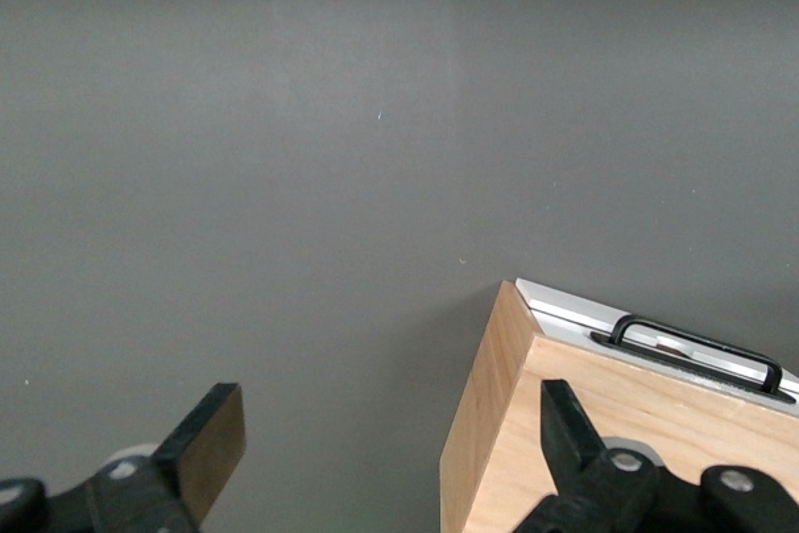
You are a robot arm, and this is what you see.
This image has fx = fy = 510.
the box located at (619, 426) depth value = 44 centimetres
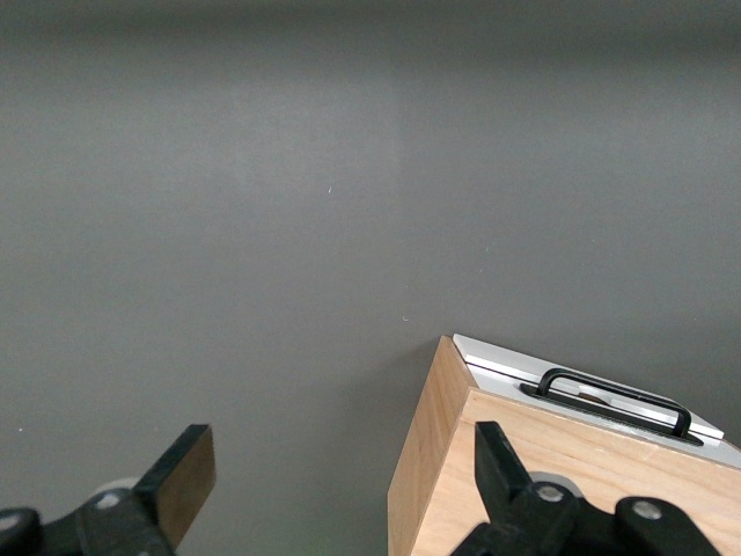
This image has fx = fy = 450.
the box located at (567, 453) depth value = 43 centimetres
